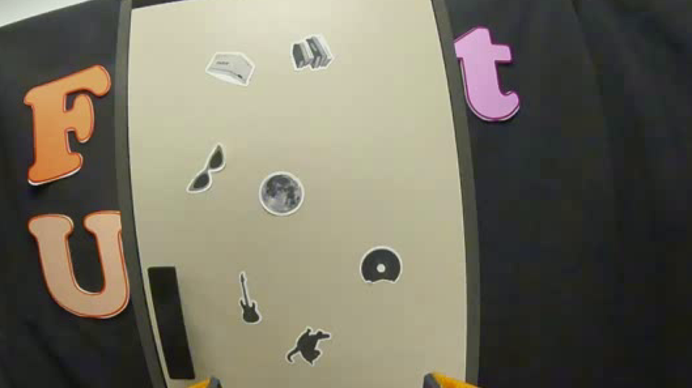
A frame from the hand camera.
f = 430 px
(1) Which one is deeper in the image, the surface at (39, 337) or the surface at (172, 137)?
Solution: The surface at (39, 337) is farther.
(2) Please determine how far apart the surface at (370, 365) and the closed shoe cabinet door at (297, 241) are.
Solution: It comes to 18.7 centimeters.
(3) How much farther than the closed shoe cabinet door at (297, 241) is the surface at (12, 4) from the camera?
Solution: It's 54.8 centimeters deeper.
